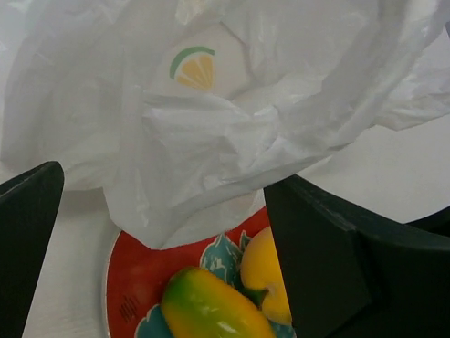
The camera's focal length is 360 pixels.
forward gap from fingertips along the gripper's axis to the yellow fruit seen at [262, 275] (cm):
1.2
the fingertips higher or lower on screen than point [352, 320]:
higher
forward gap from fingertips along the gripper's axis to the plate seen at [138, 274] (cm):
1.1
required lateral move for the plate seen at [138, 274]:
left
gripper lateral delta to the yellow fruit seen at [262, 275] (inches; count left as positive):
-3.0
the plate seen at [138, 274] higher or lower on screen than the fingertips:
lower
